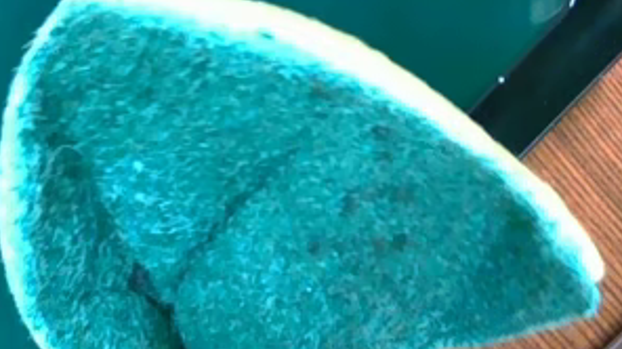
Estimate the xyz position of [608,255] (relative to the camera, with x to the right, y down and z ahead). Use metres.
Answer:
(0.101, 0.028, 0.247)

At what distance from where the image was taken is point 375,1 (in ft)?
0.716

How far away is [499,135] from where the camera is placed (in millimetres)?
205

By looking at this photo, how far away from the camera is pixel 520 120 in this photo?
0.203 m

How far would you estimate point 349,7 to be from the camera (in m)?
0.216

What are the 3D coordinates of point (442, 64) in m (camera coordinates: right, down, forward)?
(0.041, -0.034, 0.225)

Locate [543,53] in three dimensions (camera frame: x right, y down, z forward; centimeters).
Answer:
(7.2, -3.7, 22.6)

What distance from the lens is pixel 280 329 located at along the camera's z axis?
3.29 inches

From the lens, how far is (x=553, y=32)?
0.753 feet

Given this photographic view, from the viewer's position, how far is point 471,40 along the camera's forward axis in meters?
0.227

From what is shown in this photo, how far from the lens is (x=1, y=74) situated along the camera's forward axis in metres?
0.188

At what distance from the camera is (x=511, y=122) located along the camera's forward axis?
20.6cm
